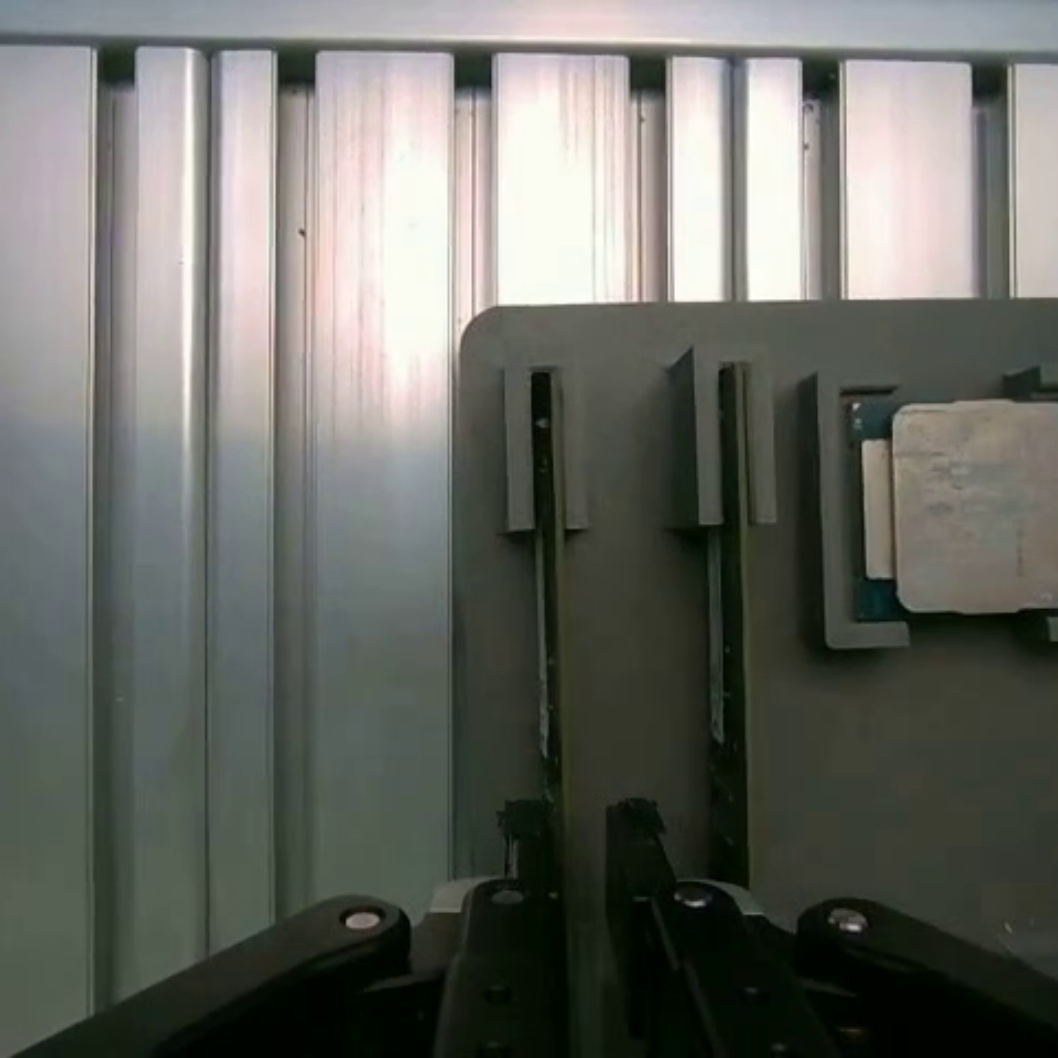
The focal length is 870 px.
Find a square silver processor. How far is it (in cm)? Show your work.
Pixel: (995, 505)
Opposite edges: (991, 402), (991, 611)
Size in the image = 611 - 402 = 209 px
Real size ~ 4.3 cm
Depth = focal length * real size / size in the image = 870 * 4.3 / 209 = 17.9 cm
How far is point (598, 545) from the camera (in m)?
0.187
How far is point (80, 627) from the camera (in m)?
0.192
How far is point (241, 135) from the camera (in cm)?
19.7
